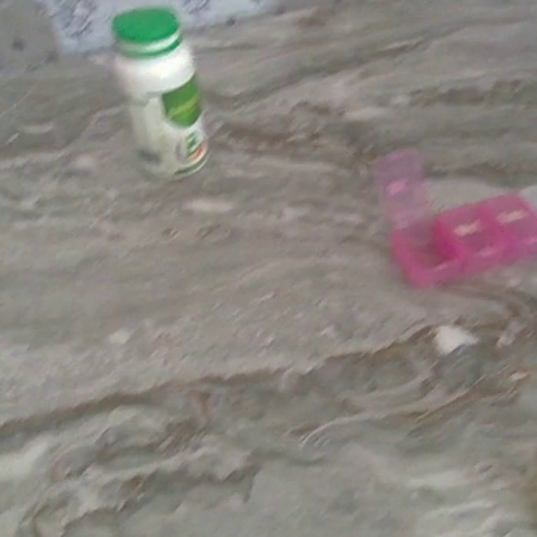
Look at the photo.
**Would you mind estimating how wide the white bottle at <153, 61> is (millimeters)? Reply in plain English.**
The estimated width of the white bottle at <153, 61> is 43 mm.

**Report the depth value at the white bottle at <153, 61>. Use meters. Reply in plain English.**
The depth of the white bottle at <153, 61> is 0.366 m.

